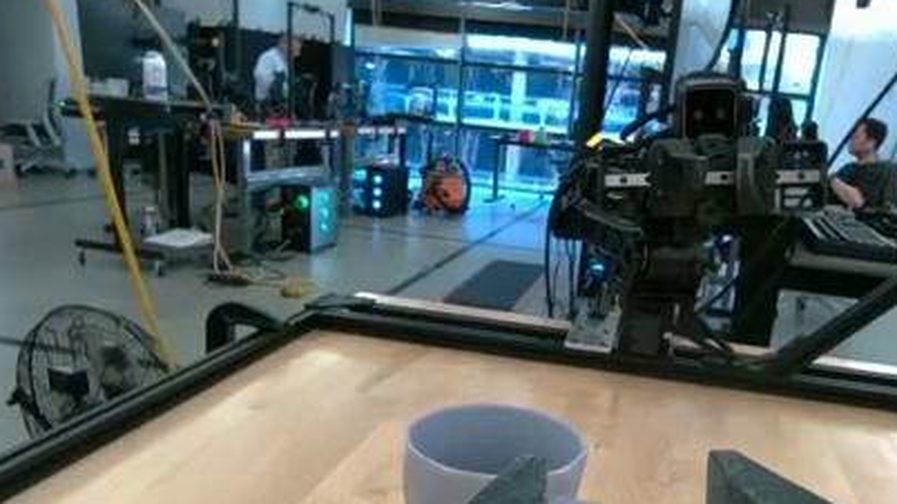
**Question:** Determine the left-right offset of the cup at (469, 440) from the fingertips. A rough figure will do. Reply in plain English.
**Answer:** Best guess: 58 mm left.

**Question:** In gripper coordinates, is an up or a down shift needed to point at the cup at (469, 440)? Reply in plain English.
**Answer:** Go down.

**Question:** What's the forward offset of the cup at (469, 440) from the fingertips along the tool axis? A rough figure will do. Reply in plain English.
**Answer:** 250 mm forward.

